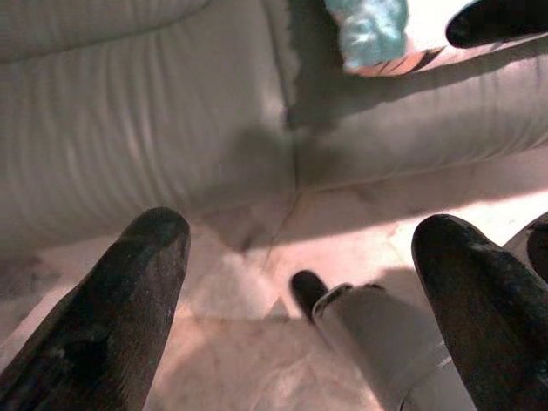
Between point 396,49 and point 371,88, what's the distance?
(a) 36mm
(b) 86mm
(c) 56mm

(b) 86mm

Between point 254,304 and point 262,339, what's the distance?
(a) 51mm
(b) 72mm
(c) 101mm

(b) 72mm

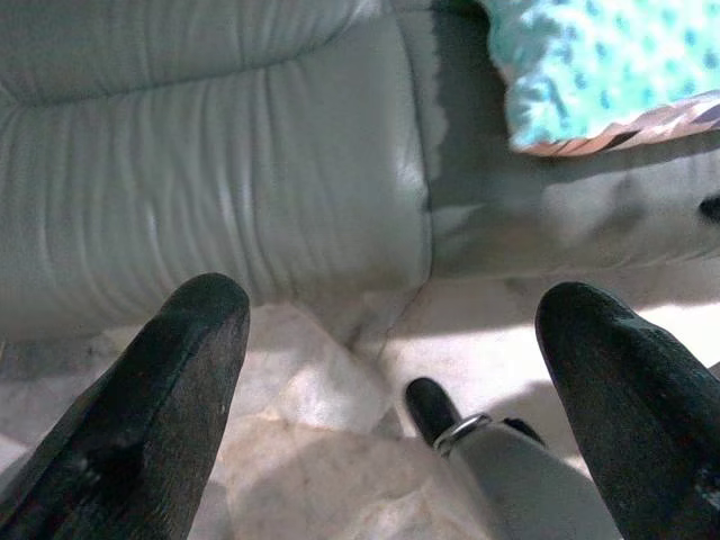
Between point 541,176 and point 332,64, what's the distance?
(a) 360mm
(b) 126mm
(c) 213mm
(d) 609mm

(c) 213mm

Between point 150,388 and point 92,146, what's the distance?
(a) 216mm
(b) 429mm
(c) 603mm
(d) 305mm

(b) 429mm

